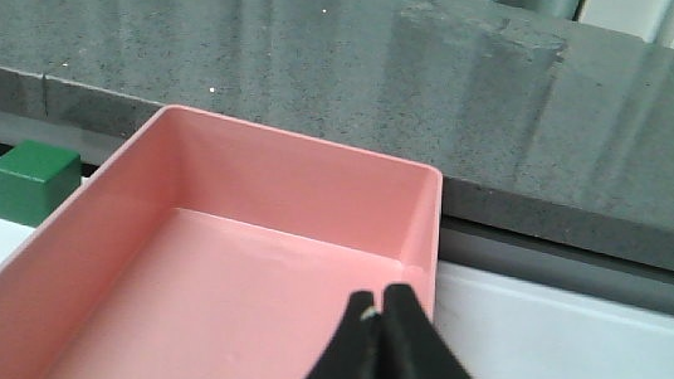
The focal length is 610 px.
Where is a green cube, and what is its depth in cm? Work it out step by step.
Pixel: (33, 179)
Opposite edges: (21, 223), (41, 144)
Size in the image = √((41 - 21)² + (223 - 144)²) = 81 px
Real size ≈ 6.7 cm
Distance = focal length · real size / size in the image = 610 · 6.7 / 81 = 50.5 cm
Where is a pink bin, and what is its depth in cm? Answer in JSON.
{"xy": [172, 302], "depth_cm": 46.5}
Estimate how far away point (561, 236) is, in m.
0.549
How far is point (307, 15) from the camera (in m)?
0.831
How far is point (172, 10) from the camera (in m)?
0.738
